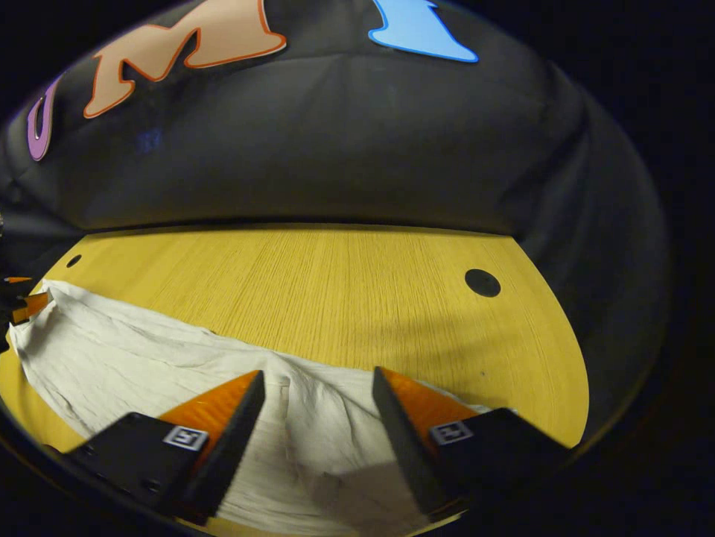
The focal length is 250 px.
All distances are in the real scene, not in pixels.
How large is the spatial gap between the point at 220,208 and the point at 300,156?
166 millimetres

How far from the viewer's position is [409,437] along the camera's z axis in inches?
2.82

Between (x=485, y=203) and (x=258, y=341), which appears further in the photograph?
(x=485, y=203)

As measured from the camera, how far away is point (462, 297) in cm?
27.1

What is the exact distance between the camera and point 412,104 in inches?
9.47

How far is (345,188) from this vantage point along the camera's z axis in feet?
1.072

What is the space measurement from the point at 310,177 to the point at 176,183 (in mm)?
224

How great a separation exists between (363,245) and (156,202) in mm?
375

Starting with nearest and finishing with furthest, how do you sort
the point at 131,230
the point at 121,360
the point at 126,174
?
the point at 121,360
the point at 126,174
the point at 131,230

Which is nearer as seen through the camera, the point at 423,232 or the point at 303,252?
the point at 303,252

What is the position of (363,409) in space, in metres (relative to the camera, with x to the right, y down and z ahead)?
(0.010, 0.118, 0.150)

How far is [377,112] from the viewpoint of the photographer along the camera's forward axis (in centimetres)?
24.9

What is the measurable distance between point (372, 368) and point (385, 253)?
0.618ft

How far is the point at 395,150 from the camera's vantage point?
0.942 feet

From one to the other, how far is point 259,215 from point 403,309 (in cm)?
27.2

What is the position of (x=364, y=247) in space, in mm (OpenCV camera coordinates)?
(11, -33, 344)

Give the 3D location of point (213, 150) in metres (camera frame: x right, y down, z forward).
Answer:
(-0.195, -0.196, 0.256)

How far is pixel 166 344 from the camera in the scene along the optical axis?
170 millimetres

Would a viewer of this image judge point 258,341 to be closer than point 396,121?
Yes

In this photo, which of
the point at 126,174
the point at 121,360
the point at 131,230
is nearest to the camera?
the point at 121,360

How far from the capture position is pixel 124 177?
9.39 inches

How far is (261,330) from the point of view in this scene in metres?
0.212

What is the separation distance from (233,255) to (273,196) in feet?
0.381
